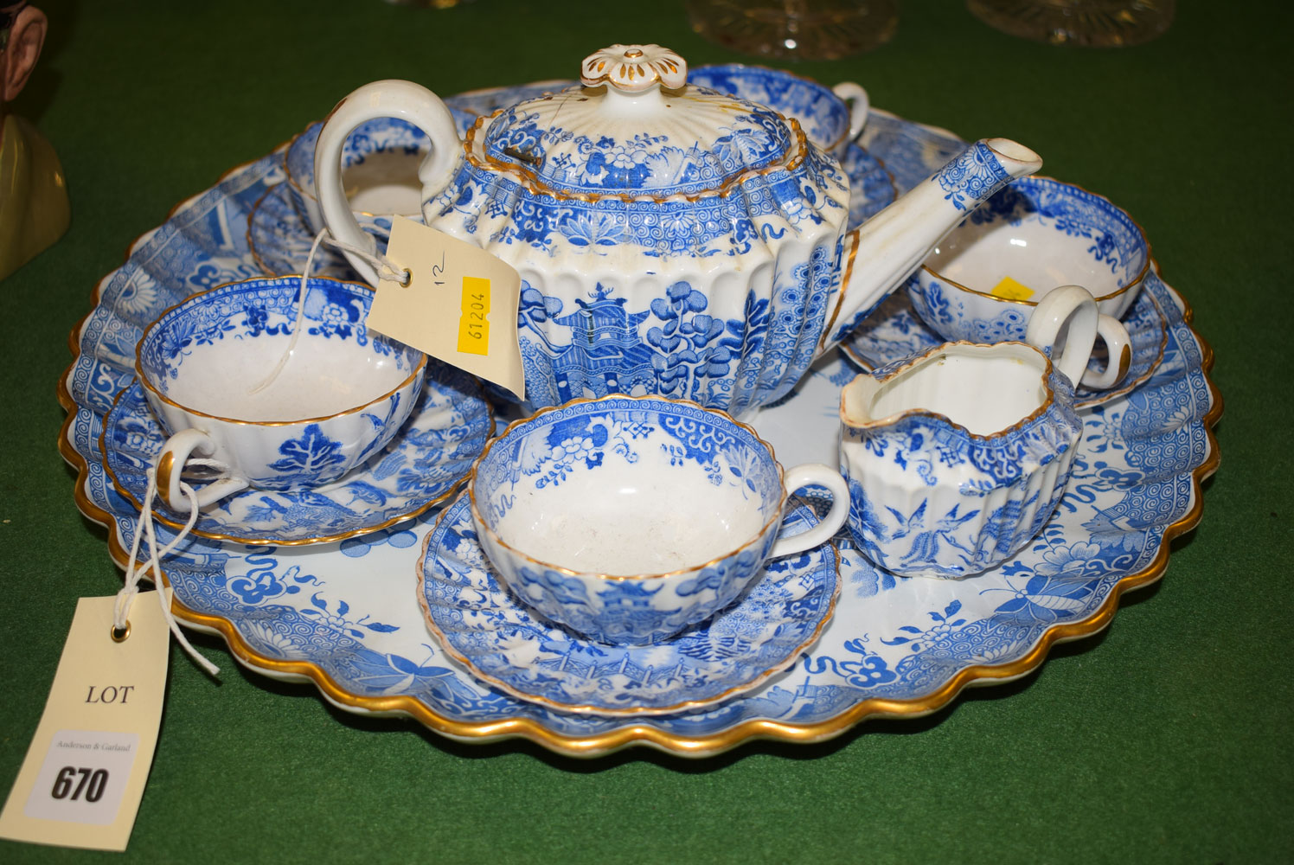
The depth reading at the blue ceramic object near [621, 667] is 57.6 cm.
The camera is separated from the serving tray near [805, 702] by 57.5 cm.
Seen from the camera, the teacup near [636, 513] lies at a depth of 61.4 cm.
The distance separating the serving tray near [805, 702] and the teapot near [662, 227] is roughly 16.7 cm.
